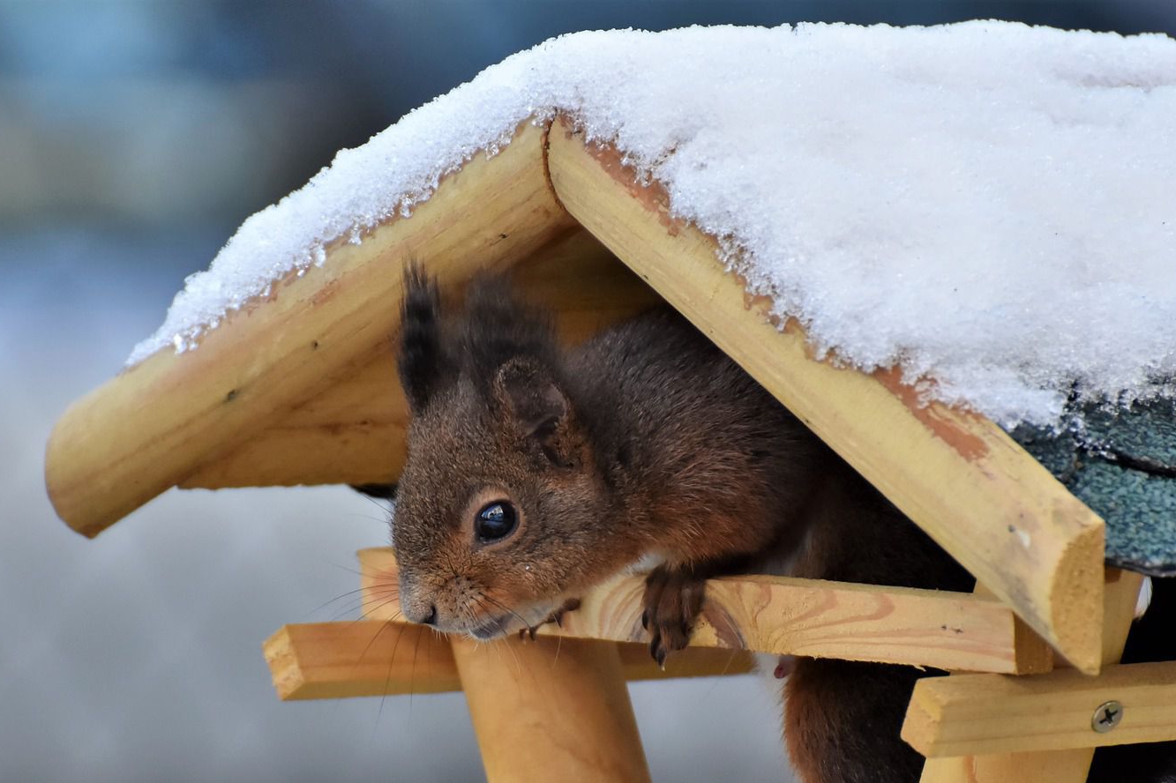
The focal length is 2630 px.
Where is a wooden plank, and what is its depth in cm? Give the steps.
Location: (802, 620)
Opposite edges: (364, 585), (1045, 645)
Size in pixels = sqrt((1045 - 364)^2 + (645 - 585)^2) = 684 px
True size ≈ 14.2 cm
Depth = focal length * true size / size in pixels = 2630 * 14.2 / 684 = 54.6 cm
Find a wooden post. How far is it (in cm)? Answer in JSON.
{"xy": [568, 767], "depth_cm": 68.1}
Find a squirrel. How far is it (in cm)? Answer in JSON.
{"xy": [710, 510], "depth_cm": 61.5}
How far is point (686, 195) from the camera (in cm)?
55.0
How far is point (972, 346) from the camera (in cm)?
50.1
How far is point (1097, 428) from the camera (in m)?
0.500
